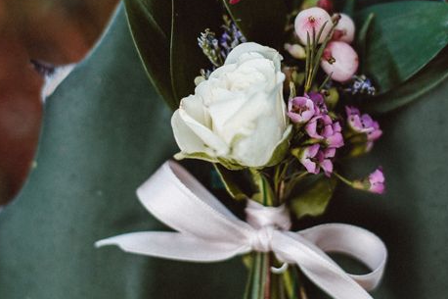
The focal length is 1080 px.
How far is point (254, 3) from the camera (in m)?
0.28
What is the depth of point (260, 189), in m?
0.29
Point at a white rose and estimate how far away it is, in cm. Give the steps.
Position in the image: (236, 111)
Edge pixels: (201, 158), (279, 54)
Apparent size = sqrt((279 - 201)^2 + (158 - 54)^2) = 130 px
True size ≈ 3.0 cm
Distance from the camera = focal length * true size / apparent size = 1080 * 3.0 / 130 = 24.9 cm
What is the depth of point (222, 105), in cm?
24.9
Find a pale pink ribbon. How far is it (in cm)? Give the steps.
Position in the image: (257, 234)
Edge pixels: (140, 199), (378, 281)
Apparent size = sqrt((378 - 140)^2 + (281 - 199)^2) = 252 px
True size ≈ 6.7 cm
Distance from the camera = focal length * true size / apparent size = 1080 * 6.7 / 252 = 28.7 cm
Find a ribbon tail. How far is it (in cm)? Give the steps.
Position in the image: (173, 245)
Edge pixels: (99, 241), (247, 251)
Apparent size = sqrt((247 - 99)^2 + (251 - 241)^2) = 148 px
True size ≈ 4.1 cm
Distance from the camera = focal length * true size / apparent size = 1080 * 4.1 / 148 = 29.9 cm
